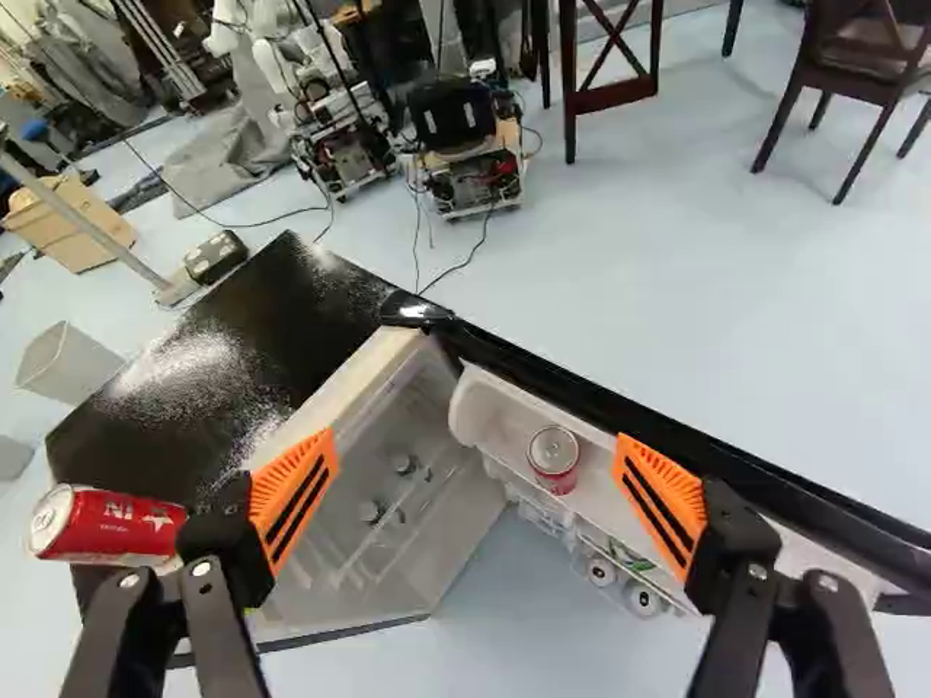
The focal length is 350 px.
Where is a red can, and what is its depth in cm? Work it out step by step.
Pixel: (134, 524)
Edges: (103, 563), (111, 492)
Apparent size = √((111 − 103)² + (563 − 492)²) = 71 px
Real size ≈ 6.0 cm
Depth = focal length × real size ÷ apparent size = 350 × 6.0 ÷ 71 = 29.6 cm
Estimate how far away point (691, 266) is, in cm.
134.0
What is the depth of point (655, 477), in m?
0.142
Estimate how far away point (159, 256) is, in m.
2.536
